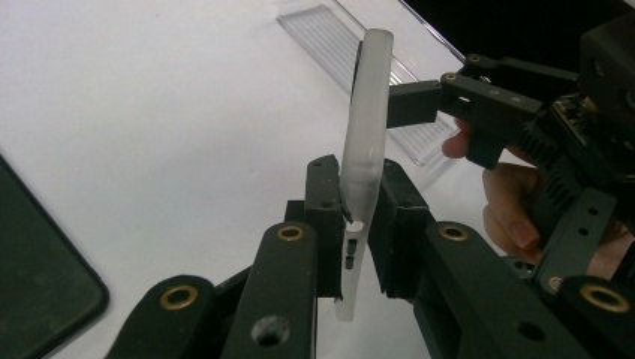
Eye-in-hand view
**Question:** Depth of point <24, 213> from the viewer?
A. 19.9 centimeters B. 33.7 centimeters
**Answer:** A

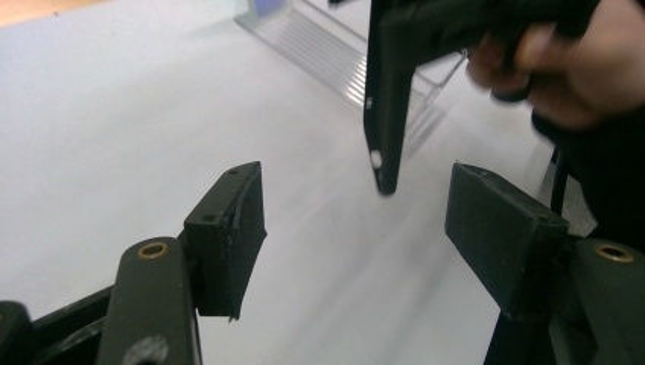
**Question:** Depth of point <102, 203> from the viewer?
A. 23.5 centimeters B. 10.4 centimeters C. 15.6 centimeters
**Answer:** A

